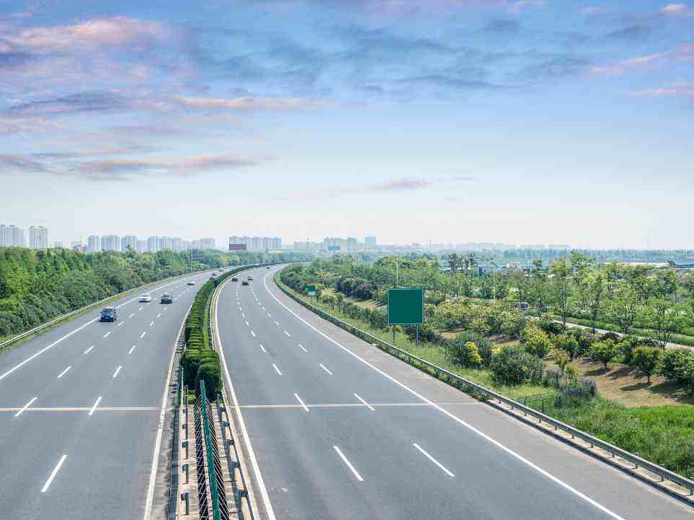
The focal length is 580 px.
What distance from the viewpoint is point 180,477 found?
15919 mm

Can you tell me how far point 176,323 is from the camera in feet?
173

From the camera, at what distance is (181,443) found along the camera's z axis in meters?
18.7

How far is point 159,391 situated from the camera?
26894mm

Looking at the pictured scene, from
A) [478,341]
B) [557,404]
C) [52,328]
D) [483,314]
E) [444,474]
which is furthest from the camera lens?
[483,314]

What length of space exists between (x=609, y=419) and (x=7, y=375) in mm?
29186

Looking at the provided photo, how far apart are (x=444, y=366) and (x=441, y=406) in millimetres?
8410

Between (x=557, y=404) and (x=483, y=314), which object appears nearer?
(x=557, y=404)

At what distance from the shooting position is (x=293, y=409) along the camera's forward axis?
24253 millimetres

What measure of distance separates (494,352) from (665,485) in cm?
2203

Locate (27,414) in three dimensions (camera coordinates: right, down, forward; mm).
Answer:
(-12712, 6134, 22622)

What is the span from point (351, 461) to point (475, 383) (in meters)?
12.2

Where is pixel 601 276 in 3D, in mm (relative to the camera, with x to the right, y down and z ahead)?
(34357, 2204, 78695)

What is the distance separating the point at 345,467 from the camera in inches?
682

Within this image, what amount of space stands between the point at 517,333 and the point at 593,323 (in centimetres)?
898

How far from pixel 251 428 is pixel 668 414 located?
62.8 ft

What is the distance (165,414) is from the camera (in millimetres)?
23113

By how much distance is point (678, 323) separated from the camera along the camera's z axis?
52339mm

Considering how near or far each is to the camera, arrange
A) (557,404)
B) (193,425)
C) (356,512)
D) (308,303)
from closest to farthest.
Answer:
(356,512)
(193,425)
(557,404)
(308,303)

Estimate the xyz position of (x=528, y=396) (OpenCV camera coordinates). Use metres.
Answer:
(8.62, 6.53, 27.63)

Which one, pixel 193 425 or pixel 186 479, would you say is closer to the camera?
pixel 186 479

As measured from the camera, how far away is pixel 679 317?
5348 centimetres
